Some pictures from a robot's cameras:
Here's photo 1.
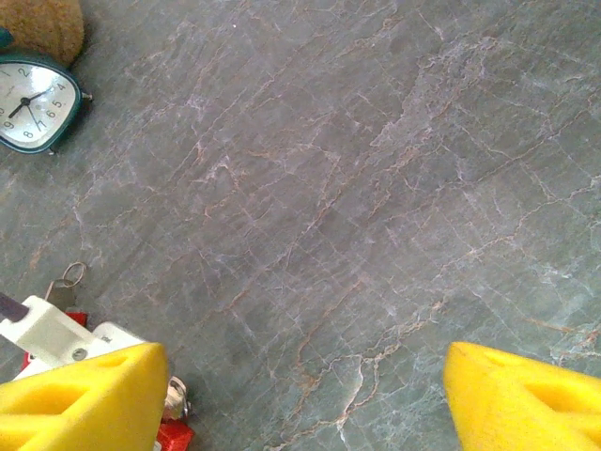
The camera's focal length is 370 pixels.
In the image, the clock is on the left.
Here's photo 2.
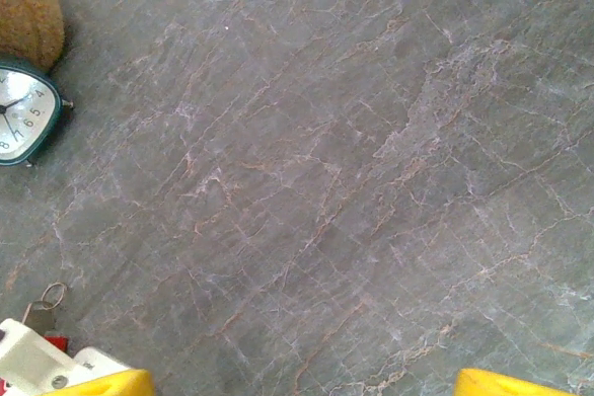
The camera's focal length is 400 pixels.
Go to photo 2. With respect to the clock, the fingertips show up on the right side of the frame.
